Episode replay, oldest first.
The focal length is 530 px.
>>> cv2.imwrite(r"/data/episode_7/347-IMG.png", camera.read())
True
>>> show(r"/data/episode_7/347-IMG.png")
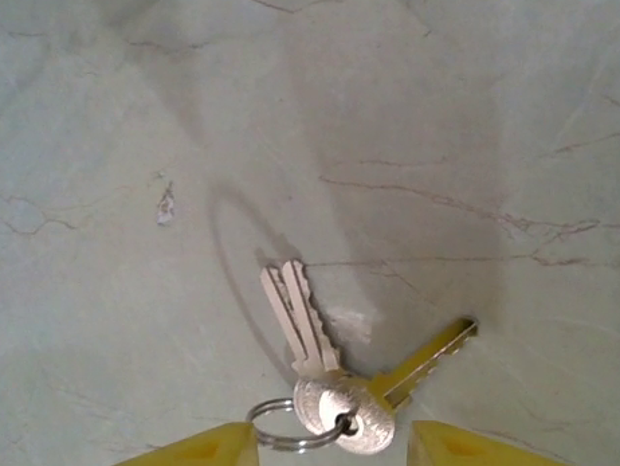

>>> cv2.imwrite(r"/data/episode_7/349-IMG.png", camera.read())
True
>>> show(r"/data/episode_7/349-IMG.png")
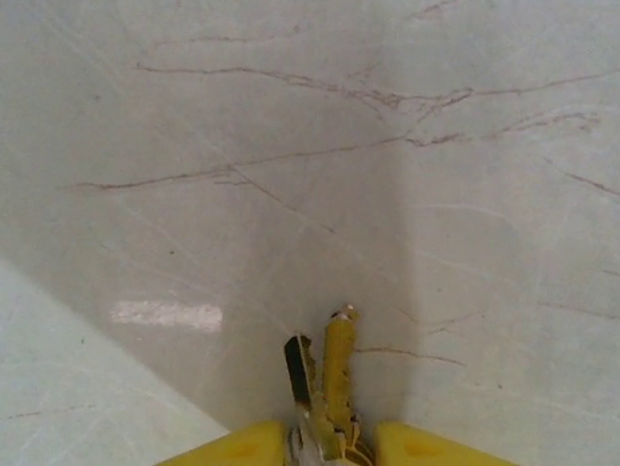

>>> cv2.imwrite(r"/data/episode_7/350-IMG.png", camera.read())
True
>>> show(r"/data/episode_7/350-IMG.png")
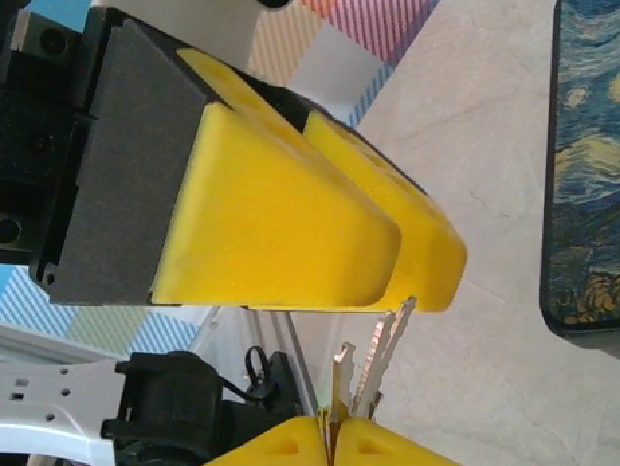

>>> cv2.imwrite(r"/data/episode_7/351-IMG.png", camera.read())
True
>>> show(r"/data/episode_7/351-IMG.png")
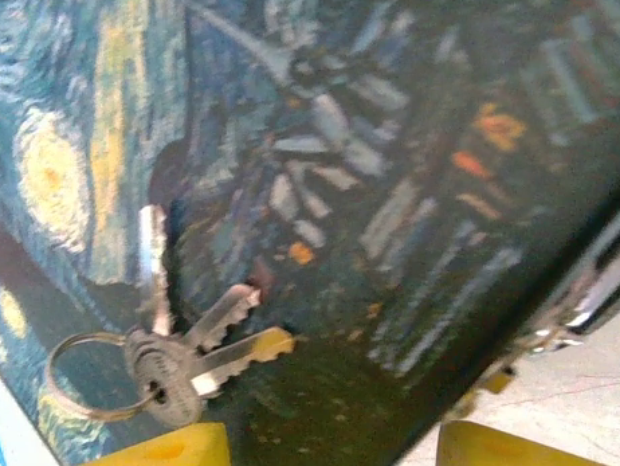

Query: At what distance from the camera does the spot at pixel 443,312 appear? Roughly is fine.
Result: 0.06 m.
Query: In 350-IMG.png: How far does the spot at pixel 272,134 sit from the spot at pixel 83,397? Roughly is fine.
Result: 0.33 m.
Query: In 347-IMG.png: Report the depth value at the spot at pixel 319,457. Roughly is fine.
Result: 0.12 m.
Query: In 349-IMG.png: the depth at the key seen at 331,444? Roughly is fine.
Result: 0.08 m.
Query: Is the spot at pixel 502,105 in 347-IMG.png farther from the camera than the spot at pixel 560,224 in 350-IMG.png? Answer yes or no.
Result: No.
